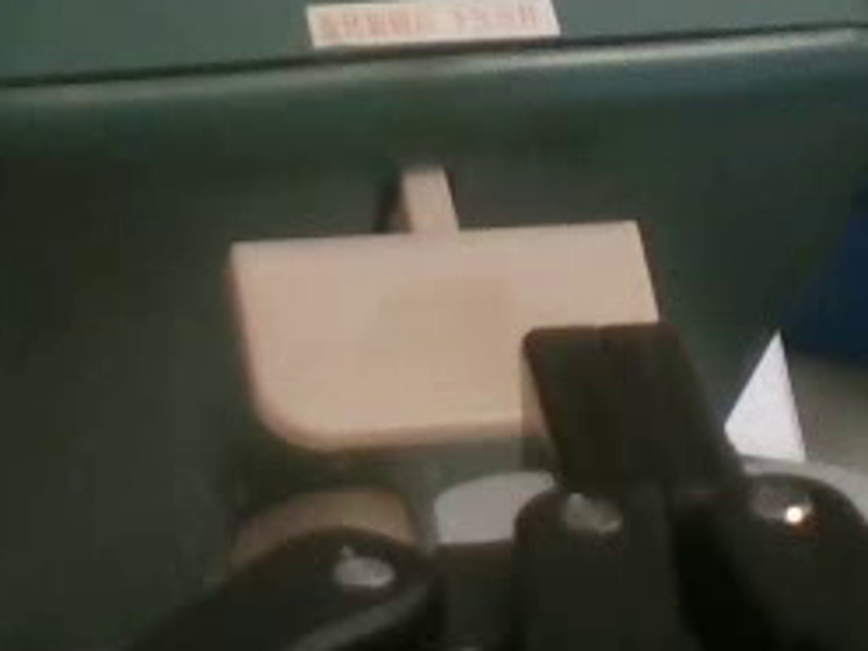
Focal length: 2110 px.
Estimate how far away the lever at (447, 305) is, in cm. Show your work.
Physical size ≈ 5.0 cm
Opposite edges: (241, 323), (652, 288)
Apparent size = √((652 - 241)² + (323 - 288)²) = 412 px
Depth = focal length × physical size / apparent size = 2110 × 5.0 / 412 = 25.6 cm
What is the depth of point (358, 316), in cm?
24.5
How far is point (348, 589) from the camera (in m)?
0.133
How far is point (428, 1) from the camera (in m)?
0.254
